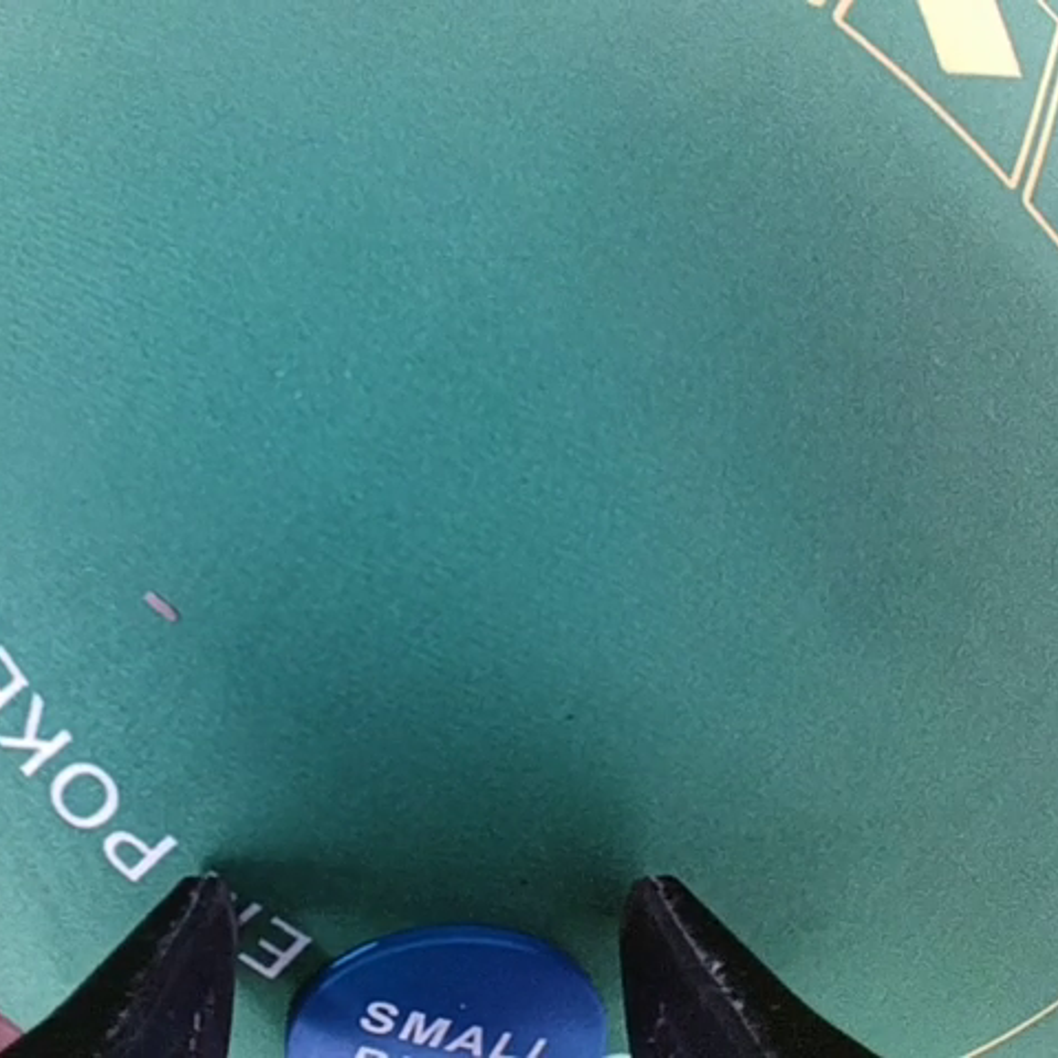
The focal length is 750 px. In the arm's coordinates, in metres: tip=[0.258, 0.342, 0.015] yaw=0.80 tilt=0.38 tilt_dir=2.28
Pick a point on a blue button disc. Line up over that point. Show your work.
Blue button disc: pixel (448, 990)
Where the gripper would land: (430, 920)
Gap right in the image ≈ 0.003 m
Gap up in the image ≈ -0.011 m
Image right, in the arm's axes = (cos(yaw), sin(yaw)) = (cos(0.80), sin(0.80)) = (0.697, 0.717)
Image up, in the arm's axes = (-sin(yaw), cos(yaw)) = (-0.717, 0.697)
Move = gap right · image right + gap up · image up = 0.003 · (0.697, 0.717) + (-0.011) · (-0.717, 0.697) = (0.010, -0.006) m
Goal = tip + move = (0.258, 0.342) + (0.010, -0.006) = (0.268, 0.336) m
Distance to move = √(0.010² + (-0.006)²) = 0.012 m
Lined up to begin with (within 0.02 m)? 0.012 < 0.02, so yes
